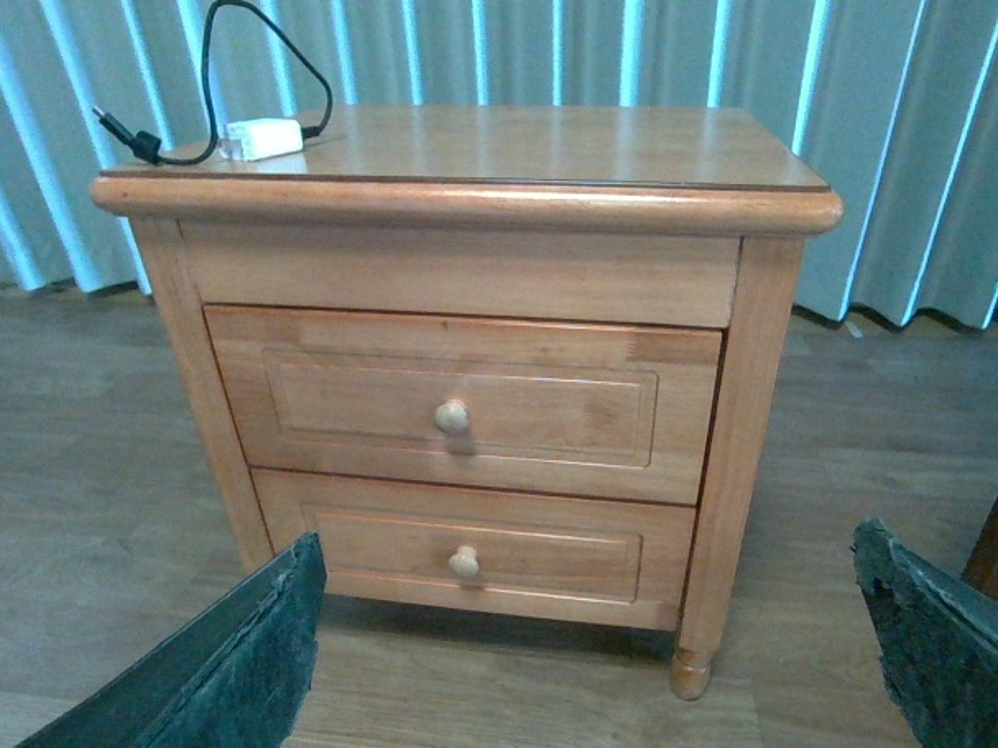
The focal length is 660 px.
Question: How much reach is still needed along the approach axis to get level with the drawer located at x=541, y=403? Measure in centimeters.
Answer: Still 33.4cm.

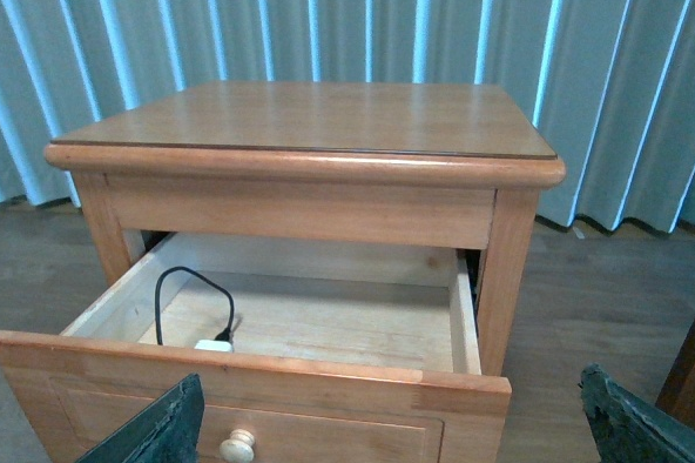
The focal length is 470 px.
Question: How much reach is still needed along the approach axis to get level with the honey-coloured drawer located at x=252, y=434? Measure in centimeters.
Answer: Still 16.5cm.

